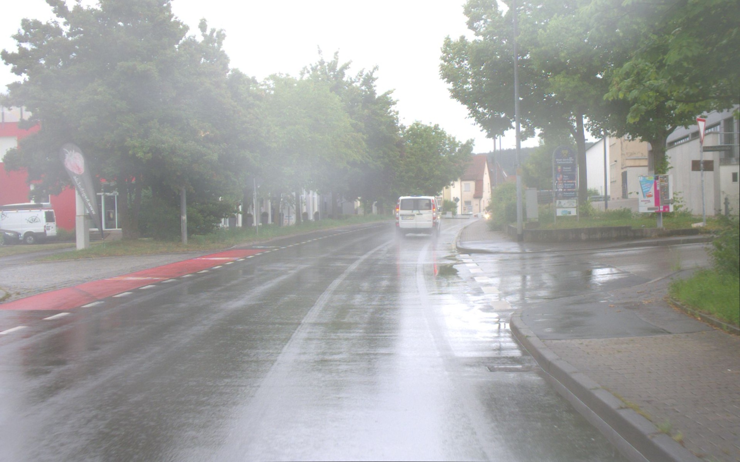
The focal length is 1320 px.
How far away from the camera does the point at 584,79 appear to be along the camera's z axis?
37950 mm

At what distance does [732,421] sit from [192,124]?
34468 mm

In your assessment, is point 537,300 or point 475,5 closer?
point 537,300

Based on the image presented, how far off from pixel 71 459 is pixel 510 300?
1263cm

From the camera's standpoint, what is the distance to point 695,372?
1082 centimetres

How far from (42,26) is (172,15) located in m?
5.28

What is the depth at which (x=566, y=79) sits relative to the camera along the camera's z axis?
38.1m

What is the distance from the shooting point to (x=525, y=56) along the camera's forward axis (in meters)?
42.4

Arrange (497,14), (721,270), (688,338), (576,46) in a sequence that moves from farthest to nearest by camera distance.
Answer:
1. (497,14)
2. (576,46)
3. (721,270)
4. (688,338)

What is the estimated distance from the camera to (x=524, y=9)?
4350 centimetres

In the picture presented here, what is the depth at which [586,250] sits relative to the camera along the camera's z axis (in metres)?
34.7

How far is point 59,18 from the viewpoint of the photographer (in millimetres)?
43870

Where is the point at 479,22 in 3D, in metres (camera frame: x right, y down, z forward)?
(3.67, -6.66, 43.46)

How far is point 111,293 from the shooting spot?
884 inches

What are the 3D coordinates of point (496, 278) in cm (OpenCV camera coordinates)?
(246, 100, 2519)

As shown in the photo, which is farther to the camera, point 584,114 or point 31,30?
point 31,30

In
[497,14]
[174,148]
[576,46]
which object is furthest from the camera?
[497,14]

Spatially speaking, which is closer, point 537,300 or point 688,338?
point 688,338

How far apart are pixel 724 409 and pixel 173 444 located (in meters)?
3.74

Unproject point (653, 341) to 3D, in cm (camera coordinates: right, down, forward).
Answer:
(288, 115, 1329)

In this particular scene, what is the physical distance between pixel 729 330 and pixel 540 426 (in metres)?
5.06

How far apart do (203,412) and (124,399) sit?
3.08 feet

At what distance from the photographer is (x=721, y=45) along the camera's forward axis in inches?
666
